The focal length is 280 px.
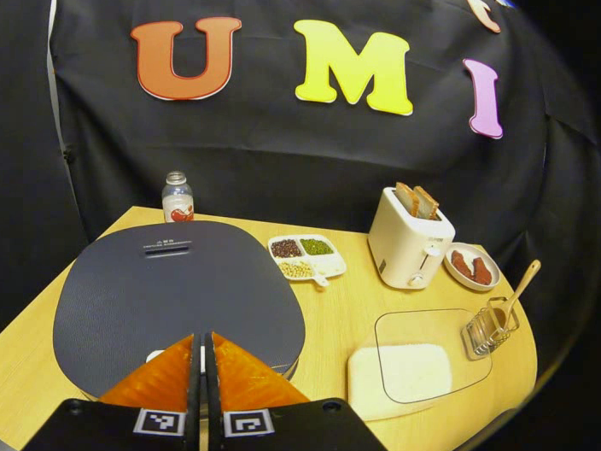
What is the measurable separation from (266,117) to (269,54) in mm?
198

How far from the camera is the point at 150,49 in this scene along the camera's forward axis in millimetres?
499

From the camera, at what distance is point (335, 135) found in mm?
692

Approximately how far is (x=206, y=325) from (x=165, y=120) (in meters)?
0.667

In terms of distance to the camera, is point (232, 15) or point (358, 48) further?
point (358, 48)

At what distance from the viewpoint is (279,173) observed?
732 millimetres

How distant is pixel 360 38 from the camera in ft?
1.837

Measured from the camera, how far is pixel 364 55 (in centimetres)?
58.8

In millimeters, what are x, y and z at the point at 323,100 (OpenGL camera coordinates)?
(81, 362, -647)

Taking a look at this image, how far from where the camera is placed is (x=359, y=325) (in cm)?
43.0

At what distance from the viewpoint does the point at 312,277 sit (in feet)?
1.689

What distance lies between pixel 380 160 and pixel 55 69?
1.017 m

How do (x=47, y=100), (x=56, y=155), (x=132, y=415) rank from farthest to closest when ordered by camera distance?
(x=56, y=155), (x=47, y=100), (x=132, y=415)

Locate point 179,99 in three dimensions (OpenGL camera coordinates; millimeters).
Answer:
(-292, 381, -593)

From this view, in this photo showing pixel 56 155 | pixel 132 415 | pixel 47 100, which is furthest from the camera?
pixel 56 155

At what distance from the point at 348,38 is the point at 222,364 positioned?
0.795m

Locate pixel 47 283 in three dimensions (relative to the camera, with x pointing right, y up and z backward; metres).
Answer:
(-0.848, -0.248, -0.620)

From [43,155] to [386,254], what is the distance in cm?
97.2

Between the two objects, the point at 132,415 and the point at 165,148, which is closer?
the point at 132,415

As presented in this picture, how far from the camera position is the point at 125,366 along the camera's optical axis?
117mm

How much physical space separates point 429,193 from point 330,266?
0.447m

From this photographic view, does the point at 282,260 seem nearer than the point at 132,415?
No

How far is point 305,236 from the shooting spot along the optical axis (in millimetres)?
651
